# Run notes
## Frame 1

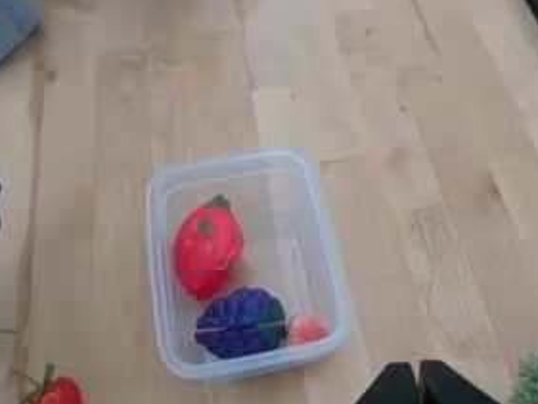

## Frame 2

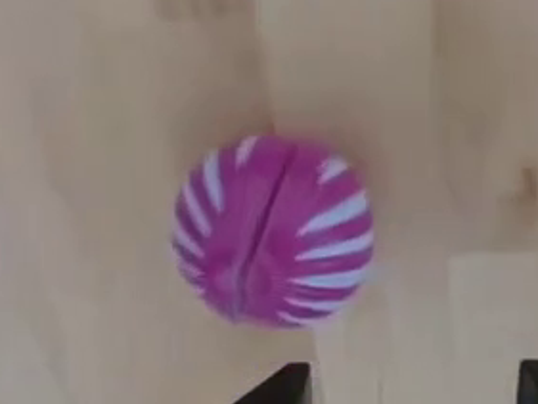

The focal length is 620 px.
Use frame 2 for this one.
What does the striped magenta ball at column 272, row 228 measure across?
5.2 centimetres
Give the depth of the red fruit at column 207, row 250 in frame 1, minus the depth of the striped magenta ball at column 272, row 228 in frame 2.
27.3 centimetres
